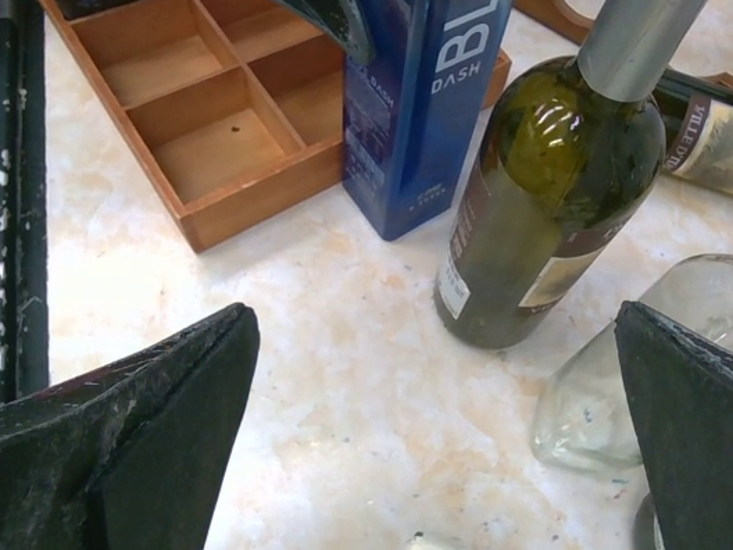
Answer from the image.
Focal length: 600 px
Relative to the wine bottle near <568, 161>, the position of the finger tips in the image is lower.
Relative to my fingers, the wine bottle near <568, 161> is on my right.
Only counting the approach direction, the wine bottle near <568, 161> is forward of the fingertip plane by 0.087 m.
